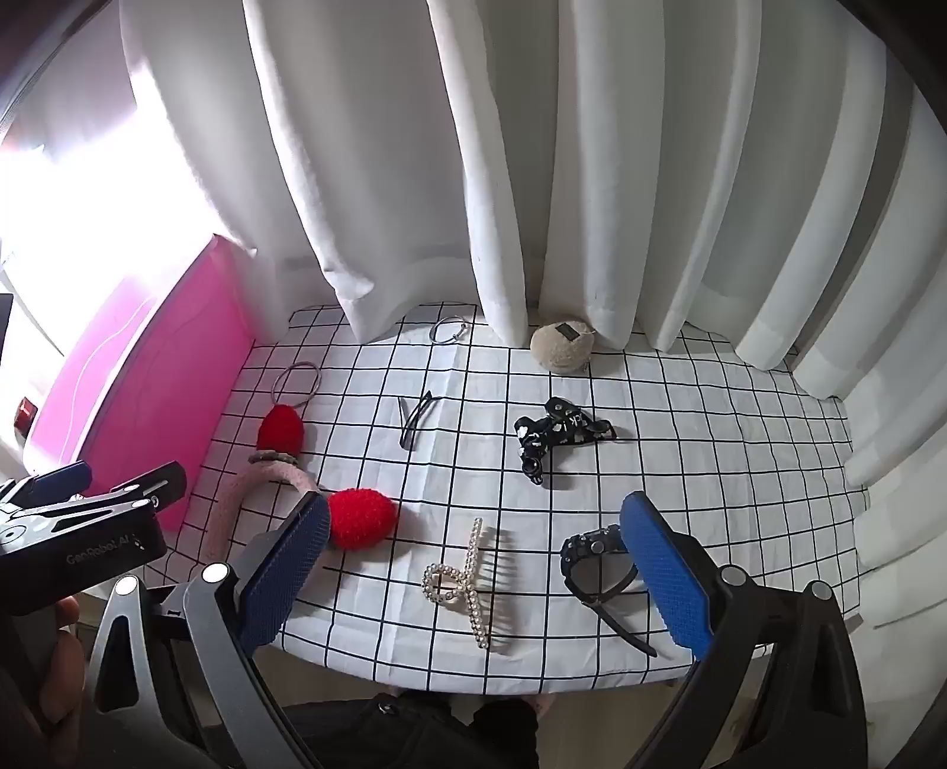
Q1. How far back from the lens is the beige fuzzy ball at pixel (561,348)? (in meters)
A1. It's roughly 0.375 m from the lens.

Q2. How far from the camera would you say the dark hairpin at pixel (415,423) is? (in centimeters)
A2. 37.8 cm.

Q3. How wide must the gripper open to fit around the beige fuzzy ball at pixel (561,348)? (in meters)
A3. About 0.070 m.

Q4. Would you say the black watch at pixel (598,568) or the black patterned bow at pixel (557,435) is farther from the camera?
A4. the black patterned bow

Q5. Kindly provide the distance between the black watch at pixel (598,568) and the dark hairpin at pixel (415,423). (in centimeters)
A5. It's about 23.1 cm.

